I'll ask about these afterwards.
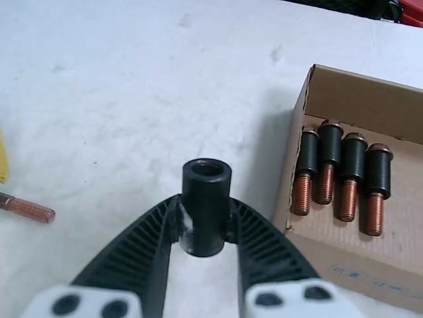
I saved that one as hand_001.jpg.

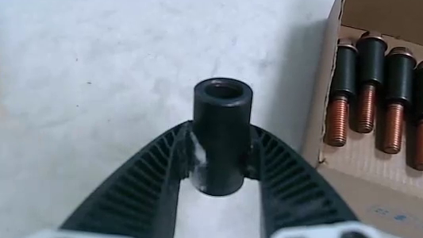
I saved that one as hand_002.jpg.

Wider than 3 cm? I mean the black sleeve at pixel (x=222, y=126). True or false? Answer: False
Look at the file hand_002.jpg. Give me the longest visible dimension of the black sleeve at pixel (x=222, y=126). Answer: 4.2 cm
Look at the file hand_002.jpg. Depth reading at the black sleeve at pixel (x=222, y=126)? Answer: 11.7 cm
